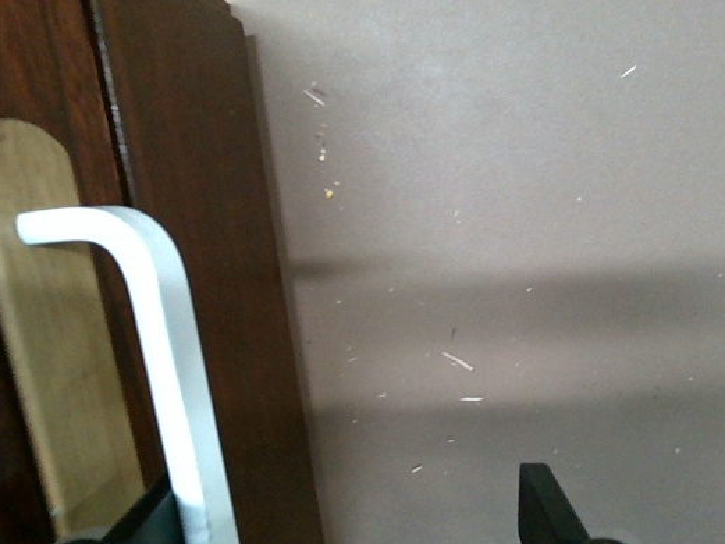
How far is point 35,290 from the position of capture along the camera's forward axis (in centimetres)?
13.1

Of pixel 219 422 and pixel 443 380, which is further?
pixel 443 380

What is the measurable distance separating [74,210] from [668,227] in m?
0.228

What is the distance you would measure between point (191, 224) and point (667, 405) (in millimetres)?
226

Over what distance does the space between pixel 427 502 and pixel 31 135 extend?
0.811ft

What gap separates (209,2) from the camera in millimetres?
231

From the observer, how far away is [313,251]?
10.86 inches

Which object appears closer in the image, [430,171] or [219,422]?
[219,422]

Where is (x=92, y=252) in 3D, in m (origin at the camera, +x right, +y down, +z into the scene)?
(-0.073, -0.005, 0.150)

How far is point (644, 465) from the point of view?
253 mm

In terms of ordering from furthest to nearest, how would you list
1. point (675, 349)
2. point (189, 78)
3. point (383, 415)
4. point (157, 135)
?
point (383, 415), point (675, 349), point (189, 78), point (157, 135)

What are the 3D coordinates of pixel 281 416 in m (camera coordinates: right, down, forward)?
(-0.038, 0.069, 0.254)

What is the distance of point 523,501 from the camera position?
141mm

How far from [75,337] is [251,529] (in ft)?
0.379

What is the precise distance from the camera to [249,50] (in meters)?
0.266

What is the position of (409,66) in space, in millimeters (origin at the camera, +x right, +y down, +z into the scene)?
(22, -94, 249)

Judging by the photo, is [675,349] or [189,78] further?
[675,349]

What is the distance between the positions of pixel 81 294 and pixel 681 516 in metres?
0.280

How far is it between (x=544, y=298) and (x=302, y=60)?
0.161 meters

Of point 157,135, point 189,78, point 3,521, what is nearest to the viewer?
point 3,521

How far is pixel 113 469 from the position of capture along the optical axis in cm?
14.7

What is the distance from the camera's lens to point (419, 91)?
25.0 centimetres

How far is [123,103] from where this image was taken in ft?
0.548
